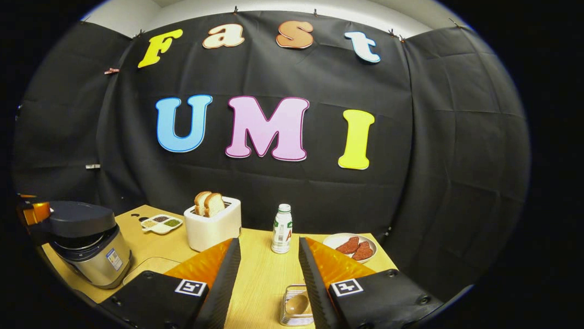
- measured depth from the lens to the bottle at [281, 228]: 54.4 centimetres
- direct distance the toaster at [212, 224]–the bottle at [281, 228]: 22.2 centimetres
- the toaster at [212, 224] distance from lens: 45.5 centimetres
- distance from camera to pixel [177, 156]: 74.8 centimetres
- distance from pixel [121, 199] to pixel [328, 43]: 164.7 centimetres
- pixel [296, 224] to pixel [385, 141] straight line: 67.5 centimetres
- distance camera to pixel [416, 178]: 80.2 centimetres
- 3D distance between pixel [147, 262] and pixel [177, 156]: 61.2 centimetres
